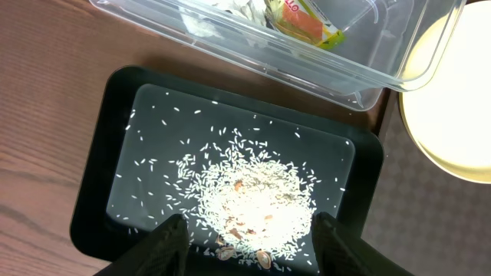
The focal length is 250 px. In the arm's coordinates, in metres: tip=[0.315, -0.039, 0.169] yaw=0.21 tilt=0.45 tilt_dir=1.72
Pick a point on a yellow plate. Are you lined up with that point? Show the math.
Yellow plate: at (446, 110)
Where the gripper would land: (241, 168)
Offset right in the picture ≈ 0.223 m
Offset up in the picture ≈ 0.065 m
Picture right, in the arm's axes = (cos(yaw), sin(yaw)) = (cos(0.21), sin(0.21)) = (0.978, 0.208)
Picture up, in the arm's axes = (-sin(yaw), cos(yaw)) = (-0.208, 0.978)
Move = offset right * picture right + offset up * picture up = 0.223 * (0.978, 0.208) + 0.065 * (-0.208, 0.978) = (0.205, 0.110) m
New position = tip + move = (0.315, -0.039) + (0.205, 0.110) = (0.520, 0.071) m
Length of the move = sqrt(0.205^2 + 0.110^2) = 0.233 m
Lined up (within 0.02 m)? 0.233 >= 0.02, so no
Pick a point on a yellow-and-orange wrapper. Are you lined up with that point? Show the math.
Yellow-and-orange wrapper: at (295, 16)
Where the gripper would land: (241, 168)
Offset right in the picture ≈ 0.054 m
Offset up in the picture ≈ 0.157 m
Picture right, in the arm's axes = (cos(yaw), sin(yaw)) = (cos(0.21), sin(0.21)) = (0.978, 0.208)
Picture up, in the arm's axes = (-sin(yaw), cos(yaw)) = (-0.208, 0.978)
Move = offset right * picture right + offset up * picture up = 0.054 * (0.978, 0.208) + 0.157 * (-0.208, 0.978) = (0.020, 0.165) m
New position = tip + move = (0.315, -0.039) + (0.020, 0.165) = (0.335, 0.126) m
Length of the move = sqrt(0.020^2 + 0.165^2) = 0.166 m
Lined up (within 0.02 m)? 0.166 >= 0.02, so no
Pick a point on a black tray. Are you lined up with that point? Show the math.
Black tray: at (136, 88)
Where the gripper would land: (241, 168)
Offset right in the picture ≈ -0.112 m
Offset up in the picture ≈ 0.085 m
Picture right, in the arm's axes = (cos(yaw), sin(yaw)) = (cos(0.21), sin(0.21)) = (0.978, 0.208)
Picture up, in the arm's axes = (-sin(yaw), cos(yaw)) = (-0.208, 0.978)
Move = offset right * picture right + offset up * picture up = -0.112 * (0.978, 0.208) + 0.085 * (-0.208, 0.978) = (-0.127, 0.060) m
New position = tip + move = (0.315, -0.039) + (-0.127, 0.060) = (0.188, 0.021) m
Length of the move = sqrt((-0.127)^2 + 0.060^2) = 0.140 m
Lined up (within 0.02 m)? 0.140 >= 0.02, so no
